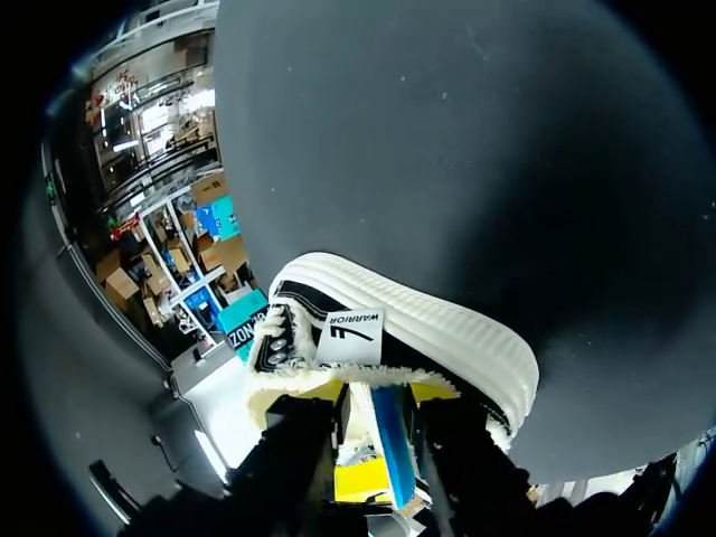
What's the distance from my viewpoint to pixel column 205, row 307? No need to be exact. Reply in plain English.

About 2657 millimetres.

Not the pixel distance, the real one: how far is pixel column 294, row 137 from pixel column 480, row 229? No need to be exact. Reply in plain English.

Estimated: 148 millimetres.

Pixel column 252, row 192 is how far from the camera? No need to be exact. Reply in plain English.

It's roughly 277 millimetres from the lens.

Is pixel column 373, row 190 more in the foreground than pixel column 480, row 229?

nope

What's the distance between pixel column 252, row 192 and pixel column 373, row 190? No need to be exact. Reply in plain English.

~239 millimetres

